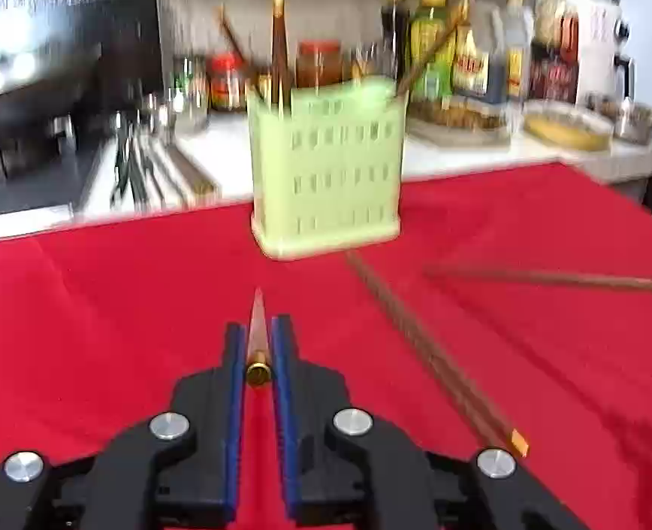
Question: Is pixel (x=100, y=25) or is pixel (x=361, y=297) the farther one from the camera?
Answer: pixel (x=100, y=25)

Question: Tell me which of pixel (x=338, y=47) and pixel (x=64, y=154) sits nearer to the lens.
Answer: pixel (x=64, y=154)

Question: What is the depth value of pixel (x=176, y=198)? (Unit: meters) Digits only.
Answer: 0.524

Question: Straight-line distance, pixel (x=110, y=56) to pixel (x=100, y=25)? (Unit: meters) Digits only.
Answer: 0.066

